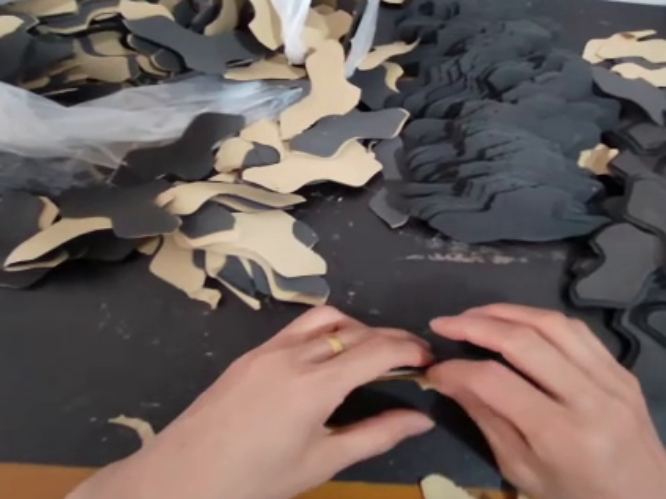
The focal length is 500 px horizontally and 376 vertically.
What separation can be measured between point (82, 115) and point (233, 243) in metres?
0.128

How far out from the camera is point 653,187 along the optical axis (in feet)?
0.956

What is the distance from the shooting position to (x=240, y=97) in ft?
1.168

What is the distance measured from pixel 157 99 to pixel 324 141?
0.372 ft

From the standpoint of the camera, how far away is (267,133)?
0.343 m

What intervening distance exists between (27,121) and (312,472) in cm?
26.0

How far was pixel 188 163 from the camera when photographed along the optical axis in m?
0.351

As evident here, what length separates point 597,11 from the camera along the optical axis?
16.78 inches

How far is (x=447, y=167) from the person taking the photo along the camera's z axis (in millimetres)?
327

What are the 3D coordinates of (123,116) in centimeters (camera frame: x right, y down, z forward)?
(-12.7, -10.9, 30.4)

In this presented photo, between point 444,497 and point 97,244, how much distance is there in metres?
0.263

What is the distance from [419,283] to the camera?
0.330 metres

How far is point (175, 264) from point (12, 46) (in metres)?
0.180

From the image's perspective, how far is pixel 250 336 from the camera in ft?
1.065

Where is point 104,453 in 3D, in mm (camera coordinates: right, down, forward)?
(-112, 130, 306)

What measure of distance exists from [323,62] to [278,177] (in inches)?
4.48

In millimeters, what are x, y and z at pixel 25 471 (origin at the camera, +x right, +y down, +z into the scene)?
(-136, 126, 280)

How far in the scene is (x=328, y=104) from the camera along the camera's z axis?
0.326 meters
